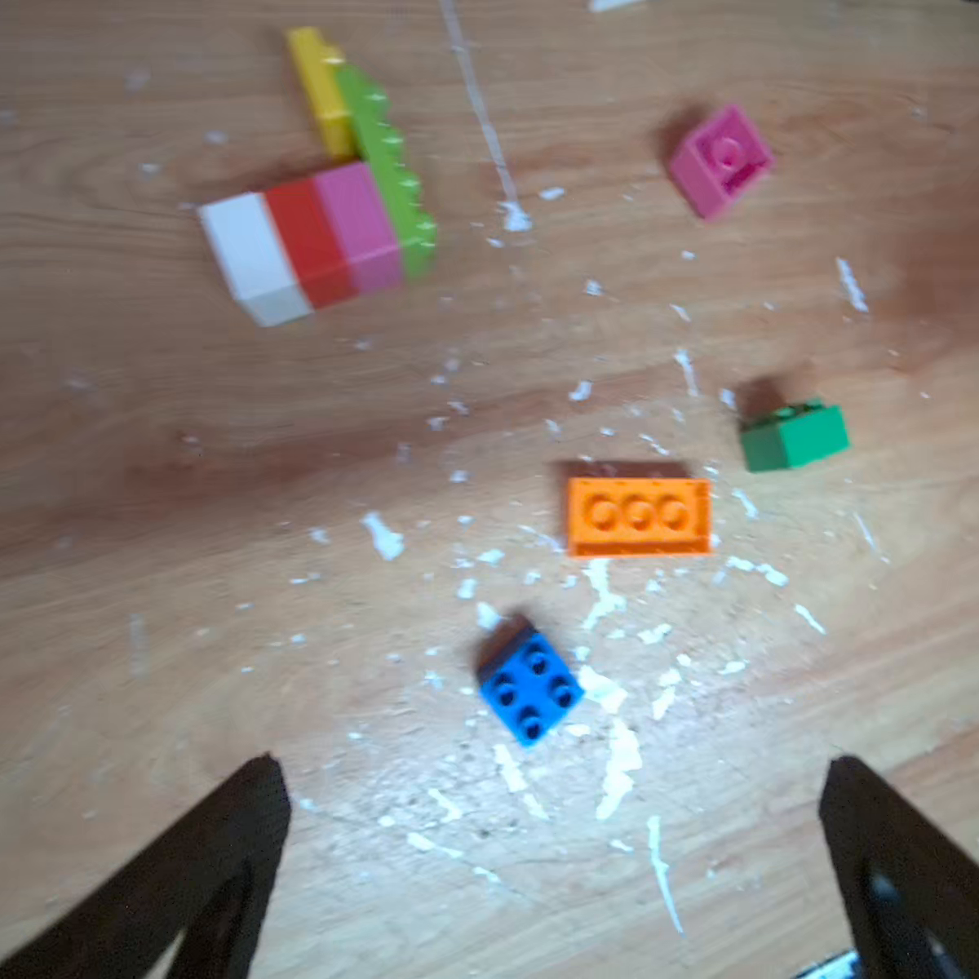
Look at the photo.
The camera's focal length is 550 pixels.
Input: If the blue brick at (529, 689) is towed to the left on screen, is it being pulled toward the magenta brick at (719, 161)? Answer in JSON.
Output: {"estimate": "no"}
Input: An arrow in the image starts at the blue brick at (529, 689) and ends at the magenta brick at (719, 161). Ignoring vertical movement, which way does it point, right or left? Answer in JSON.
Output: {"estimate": "right"}
